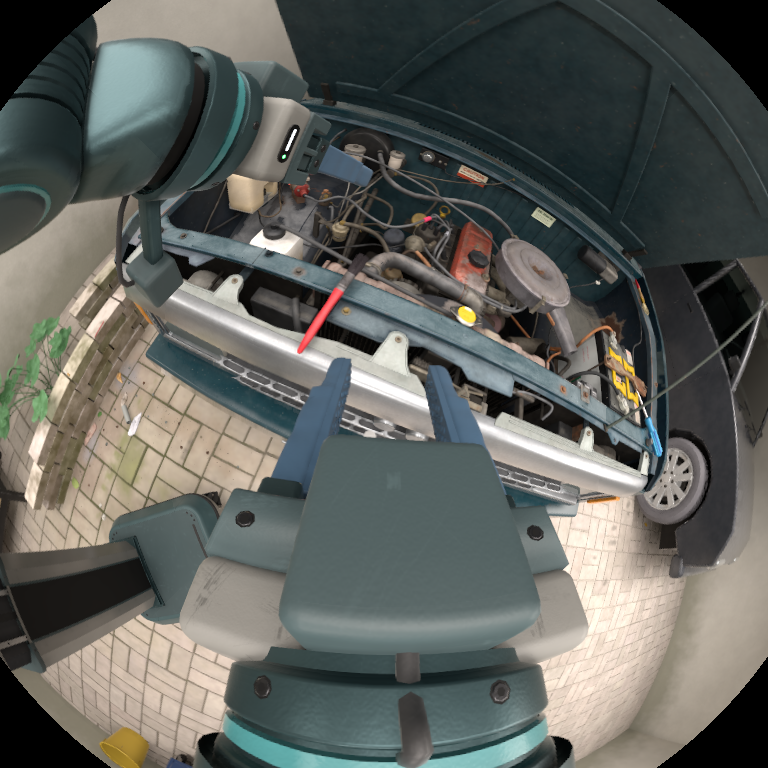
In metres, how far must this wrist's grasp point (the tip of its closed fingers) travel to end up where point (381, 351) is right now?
0.292

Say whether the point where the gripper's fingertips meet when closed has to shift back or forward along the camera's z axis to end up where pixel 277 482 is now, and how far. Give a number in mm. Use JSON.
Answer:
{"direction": "back", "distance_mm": 95}

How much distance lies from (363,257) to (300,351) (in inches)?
7.87

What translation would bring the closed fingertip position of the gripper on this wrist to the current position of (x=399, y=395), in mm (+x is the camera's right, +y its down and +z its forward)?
(22, 24, 280)

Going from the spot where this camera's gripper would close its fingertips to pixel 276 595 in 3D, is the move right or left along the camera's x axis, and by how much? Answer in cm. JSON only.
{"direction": "left", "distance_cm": 2.2}

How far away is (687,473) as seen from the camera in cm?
114.5

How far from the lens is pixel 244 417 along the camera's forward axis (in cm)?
68.3

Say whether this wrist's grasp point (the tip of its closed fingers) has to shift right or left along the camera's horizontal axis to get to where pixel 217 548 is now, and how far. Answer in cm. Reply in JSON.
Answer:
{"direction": "left", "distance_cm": 3.7}

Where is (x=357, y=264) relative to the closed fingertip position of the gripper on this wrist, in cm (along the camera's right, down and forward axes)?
(-4.9, -20.1, 29.1)

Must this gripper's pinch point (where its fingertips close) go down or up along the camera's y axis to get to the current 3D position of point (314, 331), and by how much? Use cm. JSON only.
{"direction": "up", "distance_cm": 7.7}

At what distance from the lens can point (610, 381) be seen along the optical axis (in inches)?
22.41

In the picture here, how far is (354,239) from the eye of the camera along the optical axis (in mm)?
957

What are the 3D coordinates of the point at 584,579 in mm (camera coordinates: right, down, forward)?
(1344, 1310, 1241)

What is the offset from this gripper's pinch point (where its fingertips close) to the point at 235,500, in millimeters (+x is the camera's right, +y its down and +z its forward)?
(-38, 33, -112)

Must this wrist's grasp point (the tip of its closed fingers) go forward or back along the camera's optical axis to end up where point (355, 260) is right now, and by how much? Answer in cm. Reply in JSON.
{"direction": "forward", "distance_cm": 29.1}

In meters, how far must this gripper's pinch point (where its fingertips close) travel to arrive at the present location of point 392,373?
0.288

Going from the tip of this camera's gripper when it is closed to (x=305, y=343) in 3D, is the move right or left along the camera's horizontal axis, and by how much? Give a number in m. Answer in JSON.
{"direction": "left", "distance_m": 0.126}

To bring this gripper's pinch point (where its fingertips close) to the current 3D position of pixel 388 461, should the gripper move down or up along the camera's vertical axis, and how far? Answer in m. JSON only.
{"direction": "down", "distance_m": 0.018}

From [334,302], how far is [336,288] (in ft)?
0.083
